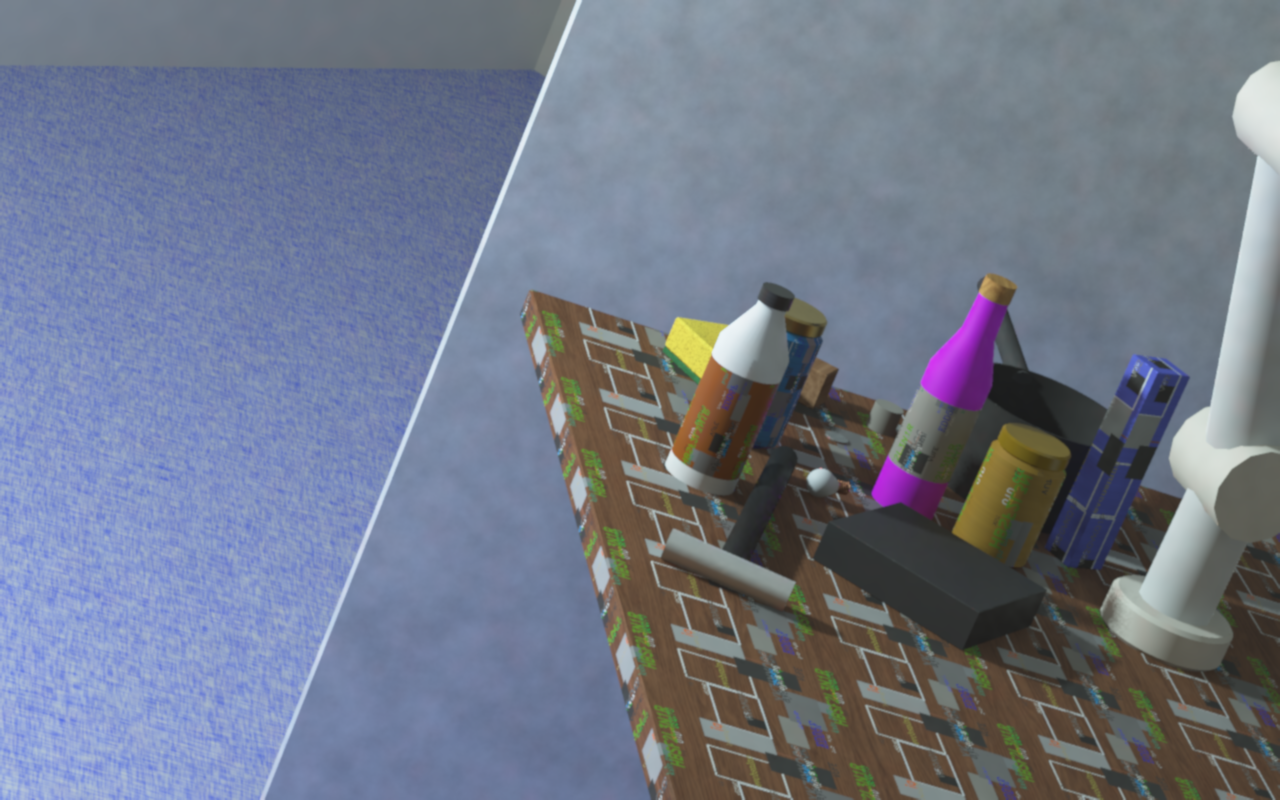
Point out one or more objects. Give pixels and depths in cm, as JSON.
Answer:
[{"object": "box", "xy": [929, 575], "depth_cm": 347.4}]

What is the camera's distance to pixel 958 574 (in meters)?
3.504

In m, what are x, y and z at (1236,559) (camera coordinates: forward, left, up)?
(3.614, -0.526, -0.141)

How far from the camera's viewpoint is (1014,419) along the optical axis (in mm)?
3775

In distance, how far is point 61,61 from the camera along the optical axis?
6.422 m

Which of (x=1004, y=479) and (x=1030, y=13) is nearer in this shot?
(x=1004, y=479)

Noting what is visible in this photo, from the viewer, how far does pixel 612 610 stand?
3.271 metres

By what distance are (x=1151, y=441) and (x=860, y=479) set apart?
0.267 meters

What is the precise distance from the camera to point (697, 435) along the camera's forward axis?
11.665 feet

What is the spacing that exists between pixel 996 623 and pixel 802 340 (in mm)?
347

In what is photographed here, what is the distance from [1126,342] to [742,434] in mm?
799

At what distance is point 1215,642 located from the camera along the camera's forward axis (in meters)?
3.614

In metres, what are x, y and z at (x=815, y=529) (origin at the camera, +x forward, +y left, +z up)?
(3.586, -0.154, -0.113)

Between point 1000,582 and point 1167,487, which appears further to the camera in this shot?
point 1167,487

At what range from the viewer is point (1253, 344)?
3522 mm

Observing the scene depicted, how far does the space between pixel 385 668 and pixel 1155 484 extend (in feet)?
2.720

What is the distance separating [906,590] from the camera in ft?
11.391

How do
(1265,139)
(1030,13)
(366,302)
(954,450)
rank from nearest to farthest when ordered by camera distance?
(1265,139), (954,450), (1030,13), (366,302)
